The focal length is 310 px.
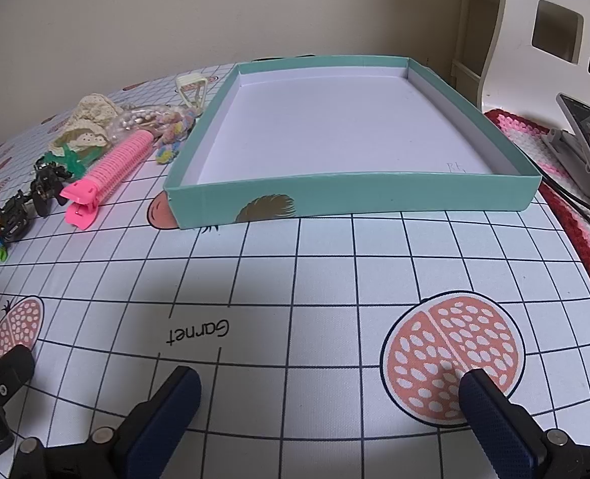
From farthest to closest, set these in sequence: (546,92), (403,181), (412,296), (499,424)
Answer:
(546,92), (403,181), (412,296), (499,424)

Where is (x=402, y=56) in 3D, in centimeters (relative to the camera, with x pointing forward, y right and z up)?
(51.9, 20.1, 37.7)

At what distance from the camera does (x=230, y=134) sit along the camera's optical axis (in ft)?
0.850

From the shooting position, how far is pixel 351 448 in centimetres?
8.9

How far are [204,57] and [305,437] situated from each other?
0.680 metres

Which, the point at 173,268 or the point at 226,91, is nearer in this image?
the point at 173,268

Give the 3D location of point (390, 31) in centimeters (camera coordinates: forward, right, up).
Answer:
(48.7, 16.8, 41.6)

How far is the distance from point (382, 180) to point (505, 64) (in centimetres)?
28.0

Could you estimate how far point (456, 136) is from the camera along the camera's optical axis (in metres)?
0.240

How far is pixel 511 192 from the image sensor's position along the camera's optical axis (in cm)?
15.7

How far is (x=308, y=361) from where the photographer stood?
0.115m

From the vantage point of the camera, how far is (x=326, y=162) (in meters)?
0.212

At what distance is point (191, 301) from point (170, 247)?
0.043 m

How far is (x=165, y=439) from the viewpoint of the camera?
0.072 meters

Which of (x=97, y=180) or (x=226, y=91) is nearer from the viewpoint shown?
(x=97, y=180)

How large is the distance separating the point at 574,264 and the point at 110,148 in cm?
41.5

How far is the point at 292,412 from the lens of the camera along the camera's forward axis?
10.1 centimetres

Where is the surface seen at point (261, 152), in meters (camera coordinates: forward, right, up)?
(0.229, -0.026, 0.066)

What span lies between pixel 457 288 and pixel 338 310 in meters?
0.059

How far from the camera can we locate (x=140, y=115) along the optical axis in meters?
0.247

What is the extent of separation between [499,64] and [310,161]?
26.9 cm

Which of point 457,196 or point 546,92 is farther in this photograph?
point 546,92

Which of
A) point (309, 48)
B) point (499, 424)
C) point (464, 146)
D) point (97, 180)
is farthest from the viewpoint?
point (309, 48)
